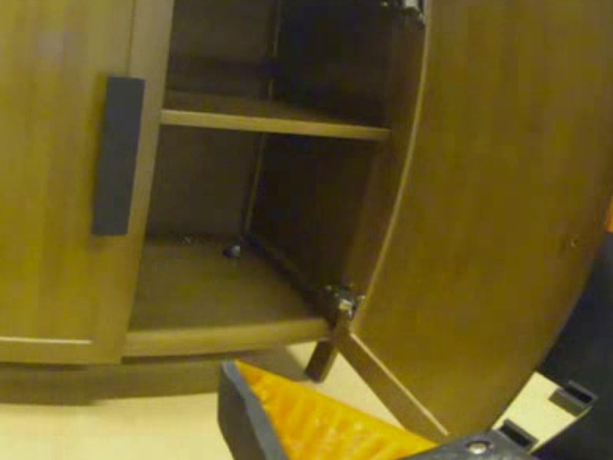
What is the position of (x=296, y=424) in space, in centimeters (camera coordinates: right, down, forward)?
(0.3, 6.0, 13.2)

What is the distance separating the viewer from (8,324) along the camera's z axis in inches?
18.90

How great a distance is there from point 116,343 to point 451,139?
45.1 cm

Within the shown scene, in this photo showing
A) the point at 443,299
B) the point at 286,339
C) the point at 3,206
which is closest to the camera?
the point at 3,206

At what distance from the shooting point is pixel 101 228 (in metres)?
0.433

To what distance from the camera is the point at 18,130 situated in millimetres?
382

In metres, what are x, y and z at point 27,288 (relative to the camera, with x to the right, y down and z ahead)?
(-0.280, 0.079, 0.467)

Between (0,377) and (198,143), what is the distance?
0.558 m

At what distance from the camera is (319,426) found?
131 mm

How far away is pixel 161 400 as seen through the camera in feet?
2.273

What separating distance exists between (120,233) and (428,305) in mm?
347

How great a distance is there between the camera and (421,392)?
0.552m

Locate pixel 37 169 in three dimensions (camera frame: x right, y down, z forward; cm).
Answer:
(-24.3, -5.8, 40.8)

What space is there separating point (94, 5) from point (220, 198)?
606 millimetres

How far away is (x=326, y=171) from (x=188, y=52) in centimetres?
33.5

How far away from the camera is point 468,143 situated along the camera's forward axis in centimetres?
50.0

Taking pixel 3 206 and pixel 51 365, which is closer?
pixel 3 206

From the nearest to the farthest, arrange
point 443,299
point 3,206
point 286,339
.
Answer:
point 3,206, point 443,299, point 286,339

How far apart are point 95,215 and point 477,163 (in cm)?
37.4

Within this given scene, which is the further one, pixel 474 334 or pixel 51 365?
pixel 51 365

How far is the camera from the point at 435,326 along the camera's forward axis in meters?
0.548

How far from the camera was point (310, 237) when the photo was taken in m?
0.798
